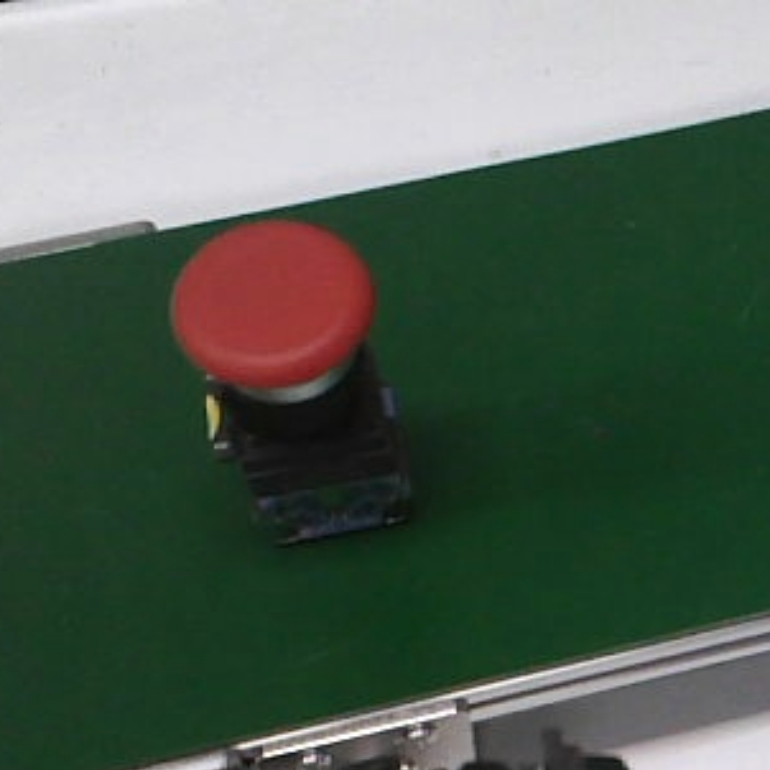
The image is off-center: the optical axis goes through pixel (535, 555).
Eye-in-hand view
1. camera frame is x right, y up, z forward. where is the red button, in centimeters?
-4.8, 4.8, 23.2
